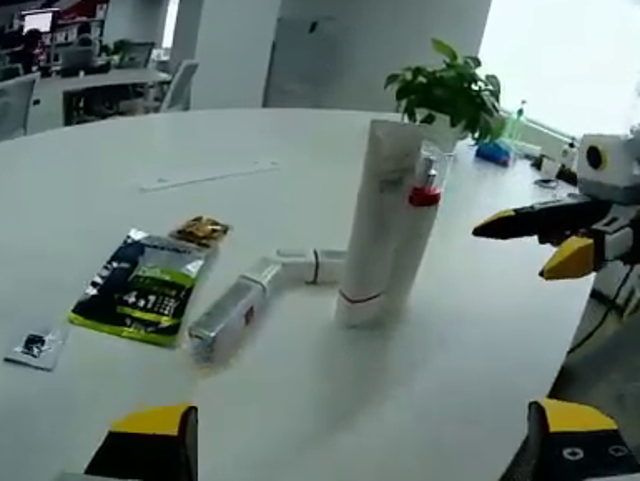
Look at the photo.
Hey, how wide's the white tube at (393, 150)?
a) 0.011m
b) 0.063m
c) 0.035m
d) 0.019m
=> c
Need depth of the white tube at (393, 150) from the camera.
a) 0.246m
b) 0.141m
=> a
